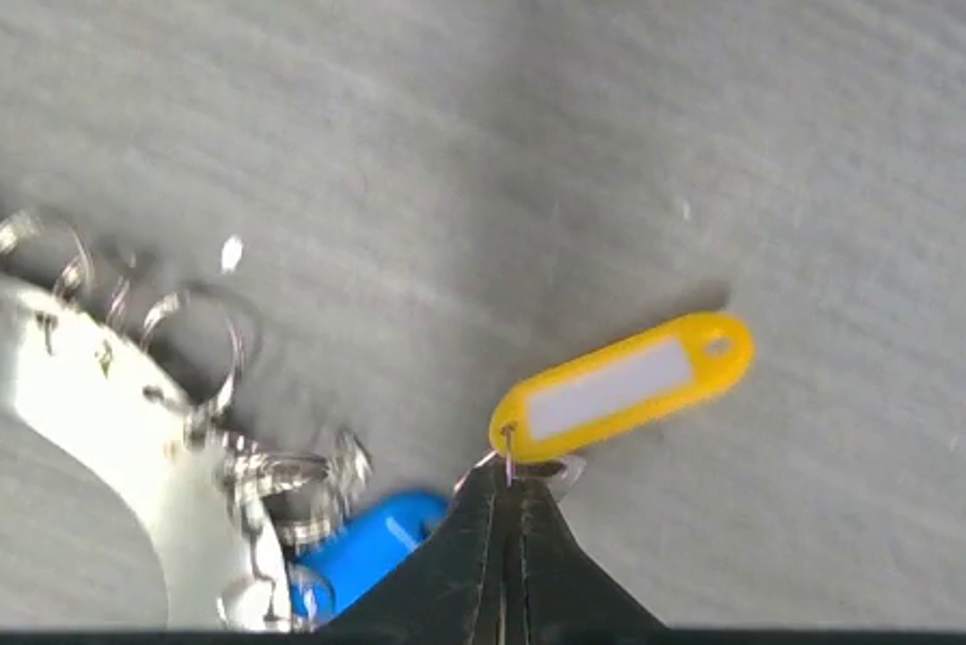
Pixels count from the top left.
Suppose this photo were printed on window glass so it reads correctly from indoors. Seen from outdoors, is the blue tag at <380, 538> to the left or right of the yellow tag at <682, 363>?
Answer:
Right
To guard the blue tag at <380, 538> against a sideways collision with the yellow tag at <682, 363>, on which side of the blue tag at <380, 538> should a bumper go, right or left?
Answer:
Right
If y increases upward from the bottom of the image, is the y of the yellow tag at <682, 363> minus the y of the blue tag at <380, 538> positive or negative?
Answer:
Positive
